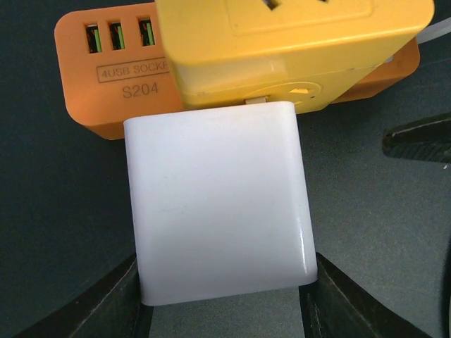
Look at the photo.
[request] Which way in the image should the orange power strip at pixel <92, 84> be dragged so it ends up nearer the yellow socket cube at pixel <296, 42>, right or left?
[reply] Right.
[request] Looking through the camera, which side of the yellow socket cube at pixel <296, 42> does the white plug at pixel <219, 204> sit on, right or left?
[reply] Left.
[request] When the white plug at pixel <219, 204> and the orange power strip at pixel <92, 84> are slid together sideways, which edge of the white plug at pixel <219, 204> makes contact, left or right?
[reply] Left.
